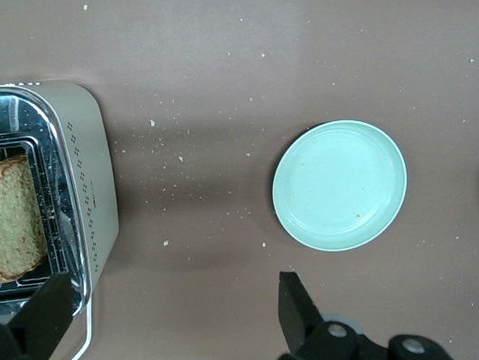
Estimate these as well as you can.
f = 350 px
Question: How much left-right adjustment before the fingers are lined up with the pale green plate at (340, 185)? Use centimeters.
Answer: 22.2 cm right

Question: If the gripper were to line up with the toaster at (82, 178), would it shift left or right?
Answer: left

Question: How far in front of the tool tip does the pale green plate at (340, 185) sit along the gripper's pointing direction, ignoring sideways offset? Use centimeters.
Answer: 35.9 cm

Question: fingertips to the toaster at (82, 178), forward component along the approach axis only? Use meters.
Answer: 0.200 m

